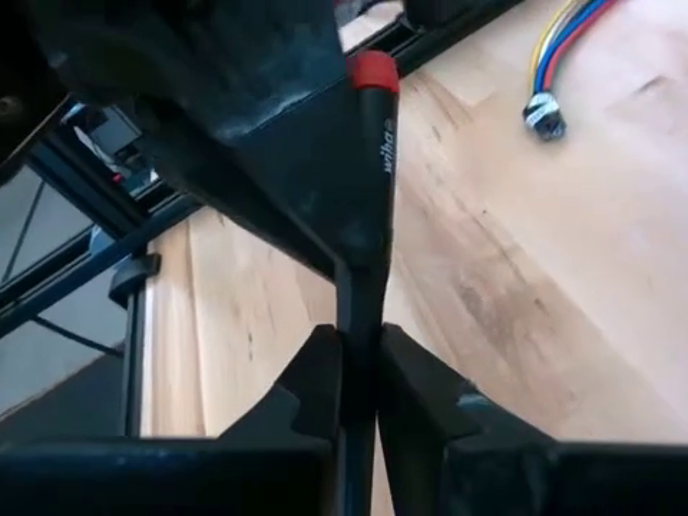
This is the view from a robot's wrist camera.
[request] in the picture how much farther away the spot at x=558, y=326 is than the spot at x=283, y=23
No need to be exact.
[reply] about 14cm
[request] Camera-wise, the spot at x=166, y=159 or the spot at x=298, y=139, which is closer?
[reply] the spot at x=298, y=139
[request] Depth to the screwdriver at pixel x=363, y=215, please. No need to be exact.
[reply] about 10cm
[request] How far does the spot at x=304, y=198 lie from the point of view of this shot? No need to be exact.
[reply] about 9cm
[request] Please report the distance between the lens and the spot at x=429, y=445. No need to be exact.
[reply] about 6cm
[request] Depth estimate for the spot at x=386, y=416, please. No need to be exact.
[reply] about 9cm
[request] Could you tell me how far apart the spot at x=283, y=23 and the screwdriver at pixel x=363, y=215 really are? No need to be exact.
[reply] about 4cm
